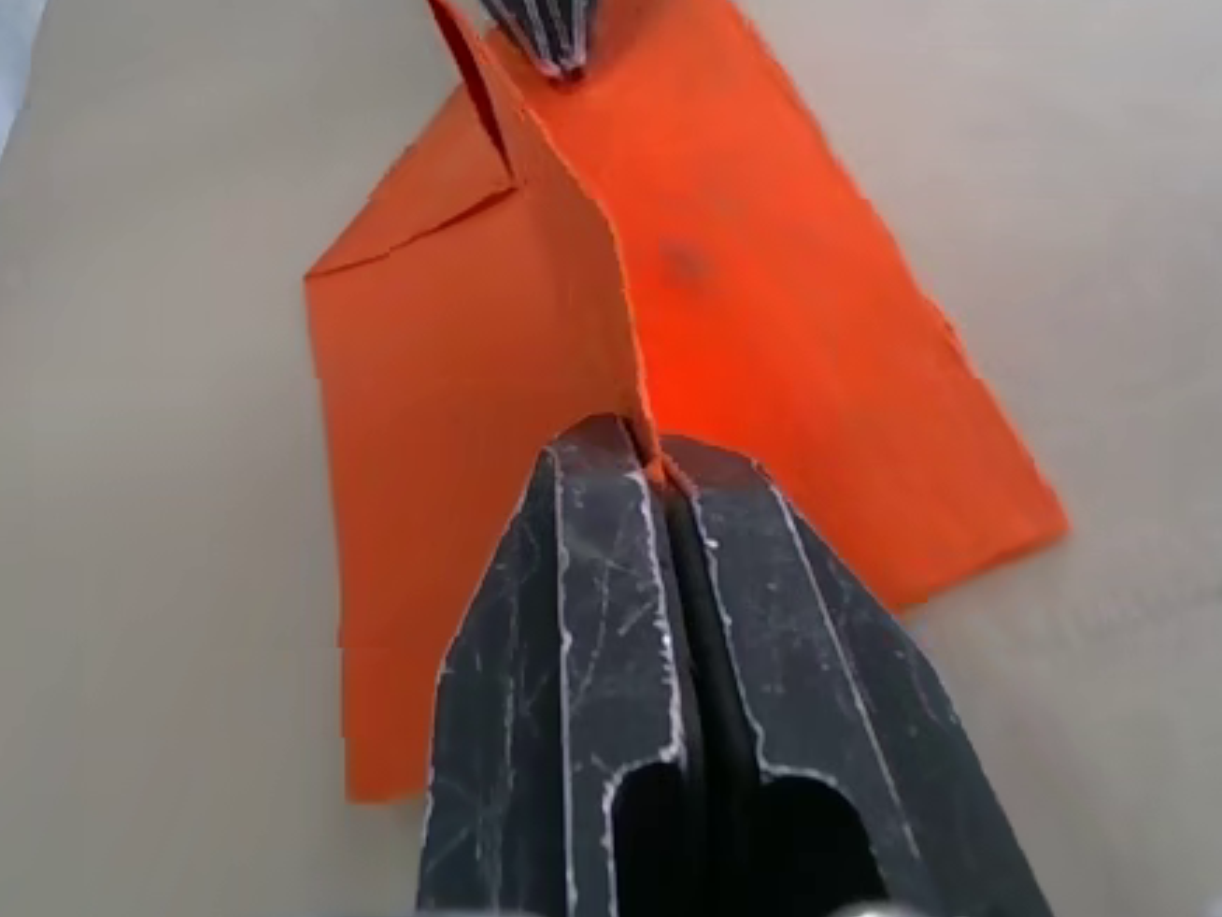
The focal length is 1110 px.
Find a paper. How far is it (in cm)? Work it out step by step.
Pixel: (646, 192)
Opposite edges: (335, 507), (853, 187)
Size in the image = sqrt((853 - 335)**2 + (507 - 187)**2) = 609 px
Real size ~ 7.0 cm
Depth = focal length * real size / size in the image = 1110 * 7.0 / 609 = 12.8 cm
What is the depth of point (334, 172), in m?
0.17
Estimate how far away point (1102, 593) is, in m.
0.09
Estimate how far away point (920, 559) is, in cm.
9.8
